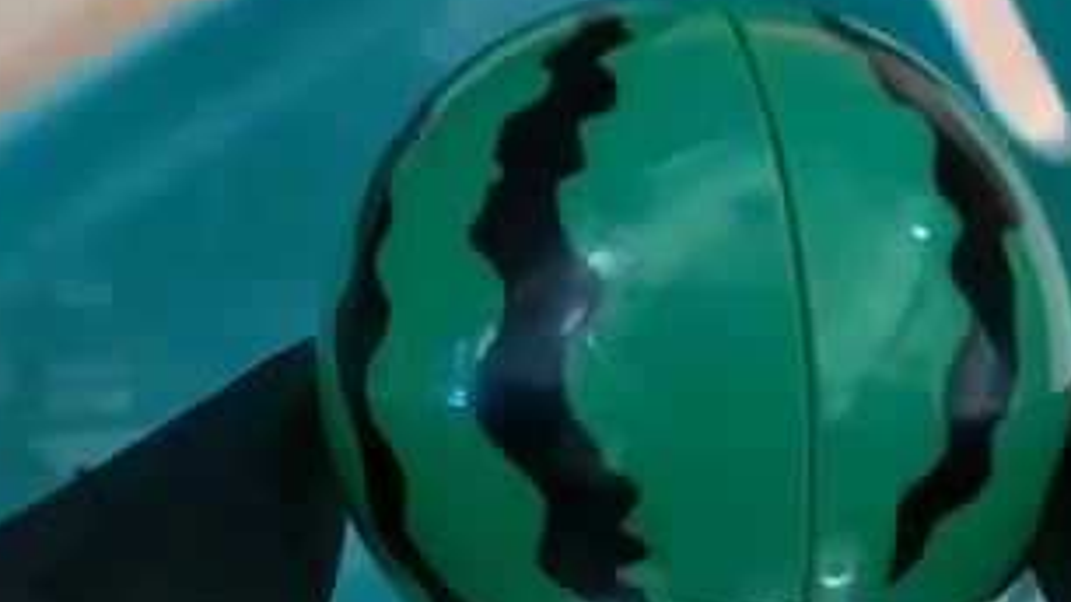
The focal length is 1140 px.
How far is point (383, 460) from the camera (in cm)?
7.4
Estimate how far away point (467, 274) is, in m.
0.071
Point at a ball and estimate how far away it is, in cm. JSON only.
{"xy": [705, 358], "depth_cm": 6.7}
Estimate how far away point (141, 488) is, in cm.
7.1
